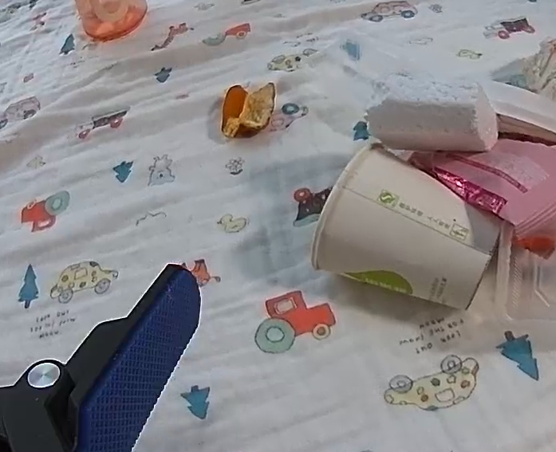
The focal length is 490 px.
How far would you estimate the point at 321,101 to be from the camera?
1.202ft

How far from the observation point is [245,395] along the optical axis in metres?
0.250

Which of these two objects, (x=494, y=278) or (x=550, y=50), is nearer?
(x=494, y=278)

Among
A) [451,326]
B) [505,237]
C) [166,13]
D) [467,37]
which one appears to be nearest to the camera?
[505,237]

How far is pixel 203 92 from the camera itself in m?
0.389

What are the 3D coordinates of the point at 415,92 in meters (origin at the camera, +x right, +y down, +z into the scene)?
(0.066, -0.065, 0.226)

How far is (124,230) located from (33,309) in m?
0.086

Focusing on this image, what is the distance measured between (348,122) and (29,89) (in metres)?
0.318

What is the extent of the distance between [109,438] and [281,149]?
28.1cm

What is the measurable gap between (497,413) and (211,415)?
14.4 centimetres

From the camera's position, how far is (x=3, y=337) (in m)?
0.287

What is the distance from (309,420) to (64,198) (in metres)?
0.234

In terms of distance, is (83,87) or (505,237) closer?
(505,237)

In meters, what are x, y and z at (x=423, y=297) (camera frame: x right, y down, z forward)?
(0.072, 0.038, 0.242)

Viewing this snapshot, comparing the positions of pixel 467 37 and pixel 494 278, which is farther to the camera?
pixel 467 37

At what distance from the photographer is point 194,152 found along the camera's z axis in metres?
0.354

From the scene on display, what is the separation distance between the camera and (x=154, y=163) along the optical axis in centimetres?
35.4

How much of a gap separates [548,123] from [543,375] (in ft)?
0.463

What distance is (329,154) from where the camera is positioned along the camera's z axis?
33.6 centimetres

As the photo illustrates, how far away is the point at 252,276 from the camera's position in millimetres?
291

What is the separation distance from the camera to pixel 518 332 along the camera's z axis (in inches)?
9.42

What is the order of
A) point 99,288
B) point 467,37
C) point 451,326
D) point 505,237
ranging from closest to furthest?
point 505,237
point 451,326
point 99,288
point 467,37

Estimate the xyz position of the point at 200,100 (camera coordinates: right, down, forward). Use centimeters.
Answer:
(-6.4, -9.6, 38.2)
